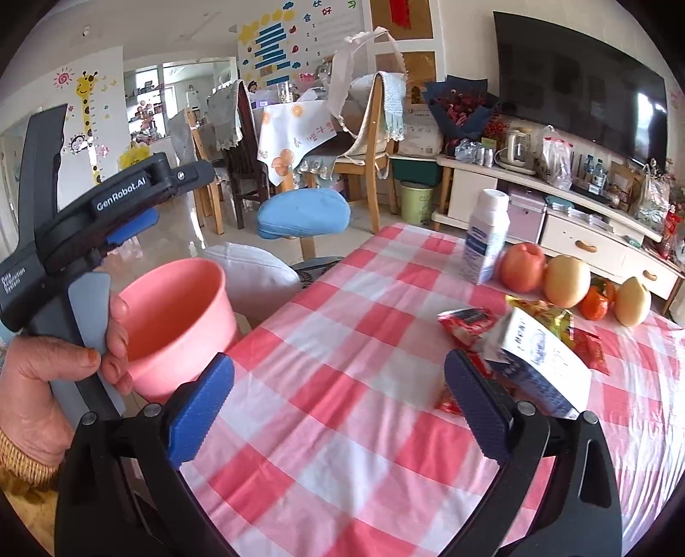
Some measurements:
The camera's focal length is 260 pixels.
Measured from the camera, the closer of the white bottle seen at (488, 223) and the blue cushion seen at (300, 213) is the white bottle.
The camera sees the apple seen at (522, 265) at a depth of 30 centimetres.
The object referred to as the blue cushion seen at (300, 213) is roughly 26 centimetres long.
